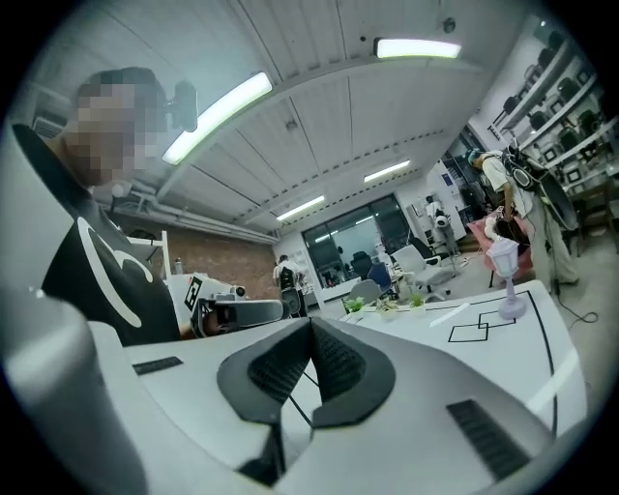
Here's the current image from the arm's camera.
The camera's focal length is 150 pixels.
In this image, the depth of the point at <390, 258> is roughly 12.1 ft.
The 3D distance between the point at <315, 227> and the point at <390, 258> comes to 8.2 ft.
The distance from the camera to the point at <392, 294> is 8.0 ft.
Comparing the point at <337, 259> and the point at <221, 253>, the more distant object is the point at <337, 259>.
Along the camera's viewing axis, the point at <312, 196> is 12.6 ft out.
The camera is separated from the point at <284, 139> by 6.0 ft.
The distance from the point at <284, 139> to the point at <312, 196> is 6.7 ft.
